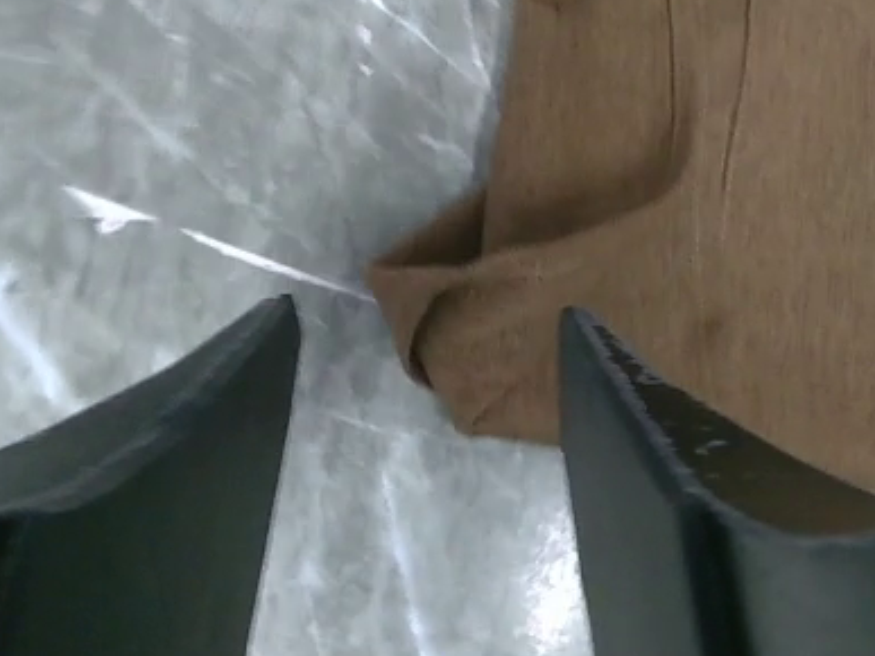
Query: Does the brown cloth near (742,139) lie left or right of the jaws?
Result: Right
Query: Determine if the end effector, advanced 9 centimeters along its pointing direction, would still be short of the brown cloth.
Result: Yes
